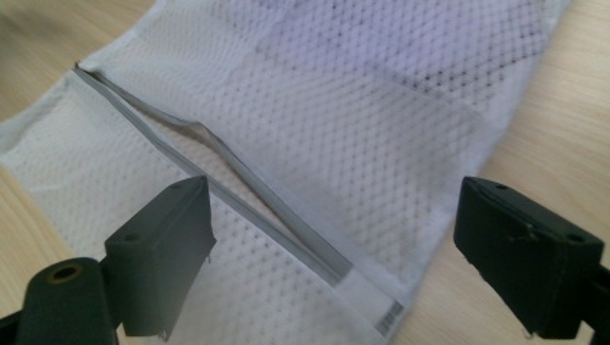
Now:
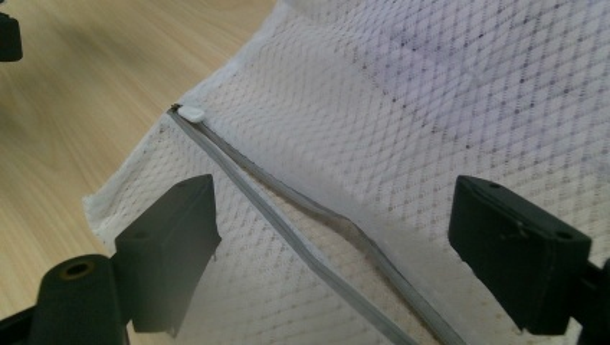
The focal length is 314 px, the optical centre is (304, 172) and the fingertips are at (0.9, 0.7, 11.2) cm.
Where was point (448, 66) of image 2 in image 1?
[268, 6]
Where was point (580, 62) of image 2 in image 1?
[368, 1]
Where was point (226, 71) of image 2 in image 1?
[125, 38]
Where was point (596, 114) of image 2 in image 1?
[380, 34]
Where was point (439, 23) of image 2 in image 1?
out of view
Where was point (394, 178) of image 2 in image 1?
[227, 86]
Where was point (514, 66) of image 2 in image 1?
[318, 3]
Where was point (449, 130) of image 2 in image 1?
[270, 50]
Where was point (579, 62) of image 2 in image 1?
[367, 1]
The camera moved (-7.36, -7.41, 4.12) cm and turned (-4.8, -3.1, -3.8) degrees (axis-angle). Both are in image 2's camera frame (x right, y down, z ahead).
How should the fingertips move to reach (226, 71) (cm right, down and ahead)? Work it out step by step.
Same point in image 1: (125, 38)
Lens distortion: small
With the camera's turn undone = (125, 38) rotated by (4.8, 3.1, 3.8) degrees = (150, -1)
Disparity in x = 150 − 226 = -76 px
Pixels from centre = 150 − 304 = -154 px
Depth = (focal length × move right − pixels from centre × move ahead) / disparity = (314 × (-7.36) − (-154) × 4.12) / (-76) = (-2311.04 − (-634.48)) / (-76) = -1676.56 / (-76) = 22.1 cm
Right of the camera = (x − centre x) × depth / focal length = (226 − 304) × 22.1 / 314 = -5.5 cm
Down from the camera = (y − centre y) × depth / focal length = (71 − 172) × 22.1 / 314 = -7.1 cm
From the fingertips = (right, down, depth) − fingertips = (-5.5, -7.1, 22.1) − (0.9, 0.7, 11.2) = (-6.4, -7.8, 10.9) cm
Would closing now pinch that exact spot? no
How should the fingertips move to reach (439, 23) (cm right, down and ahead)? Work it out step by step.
Same point in image 1: out of view, so can't triangulate
Depth by eye ≈ 17.2 cm
Right of the camera = (x − centre x) × depth / focal length = (439 − 304) × 17.2 / 314 = 7.4 cm
Down from the camera = (y − centre y) × depth / focal length = (23 − 172) × 17.2 / 314 = -8.2 cm
From the fingertips = (right, down, depth) − fingertips = (7.4, -8.2, 17.2) − (0.9, 0.7, 11.2) = (6.5, -8.9, 6.0) cm
Would closing now pinch that exact spot? no
